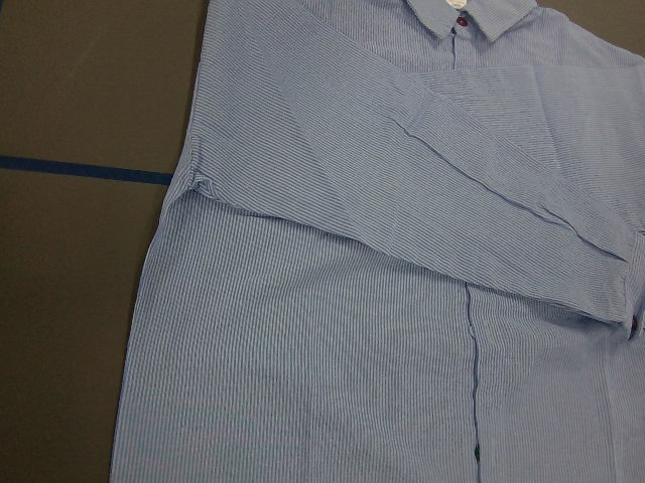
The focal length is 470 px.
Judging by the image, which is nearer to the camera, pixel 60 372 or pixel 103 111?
pixel 60 372

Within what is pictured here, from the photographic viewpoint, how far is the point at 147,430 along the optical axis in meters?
0.313

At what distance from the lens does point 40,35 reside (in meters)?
0.376

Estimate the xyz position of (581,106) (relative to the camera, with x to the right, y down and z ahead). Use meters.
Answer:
(0.276, -0.148, 0.501)

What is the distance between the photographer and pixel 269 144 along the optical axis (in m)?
0.396

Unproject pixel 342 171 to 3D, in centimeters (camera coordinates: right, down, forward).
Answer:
(1.6, -6.2, 40.1)

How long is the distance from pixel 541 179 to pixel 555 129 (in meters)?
0.066

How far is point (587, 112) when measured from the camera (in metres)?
0.500

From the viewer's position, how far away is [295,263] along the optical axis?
37.0 cm

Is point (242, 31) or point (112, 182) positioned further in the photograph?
point (242, 31)

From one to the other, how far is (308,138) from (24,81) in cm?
22.6

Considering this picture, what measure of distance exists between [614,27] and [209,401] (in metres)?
0.610

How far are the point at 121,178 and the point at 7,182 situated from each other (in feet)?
0.253

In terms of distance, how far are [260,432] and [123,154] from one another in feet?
0.766

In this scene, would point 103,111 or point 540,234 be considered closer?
point 103,111

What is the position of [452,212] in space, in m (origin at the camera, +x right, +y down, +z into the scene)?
(0.115, -0.028, 0.417)

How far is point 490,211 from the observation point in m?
0.427

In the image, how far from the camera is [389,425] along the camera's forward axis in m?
0.353

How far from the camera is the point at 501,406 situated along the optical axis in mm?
380

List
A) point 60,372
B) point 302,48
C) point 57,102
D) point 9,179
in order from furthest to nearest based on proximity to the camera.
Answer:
point 302,48
point 57,102
point 9,179
point 60,372

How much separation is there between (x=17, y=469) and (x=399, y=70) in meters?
0.437

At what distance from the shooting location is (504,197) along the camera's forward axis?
1.435 feet

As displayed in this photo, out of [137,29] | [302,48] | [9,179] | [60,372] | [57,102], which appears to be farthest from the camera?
[302,48]
